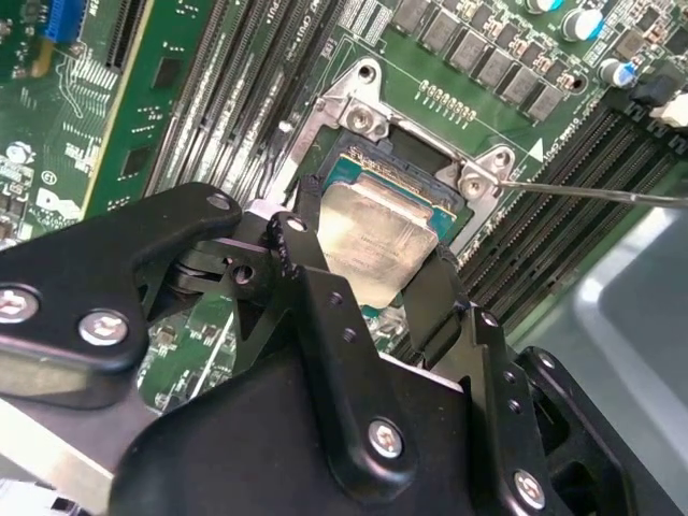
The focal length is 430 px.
Of the surface at <134, 138> and the surface at <243, 362>, the more remote from the camera is the surface at <134, 138>.
Of the surface at <45, 197> and the surface at <182, 213>, the more remote from the camera is the surface at <45, 197>.
Of the surface at <591, 202> and the surface at <216, 376>, the more remote from the camera is the surface at <216, 376>.
The surface at <432, 82> lies at roughly fourteen centimetres from the camera.
The straight-line distance between the surface at <591, 202> and the surface at <182, 213> is fourteen centimetres.
The direct distance between the surface at <216, 376> and the surface at <45, 197> works out to eleven centimetres.
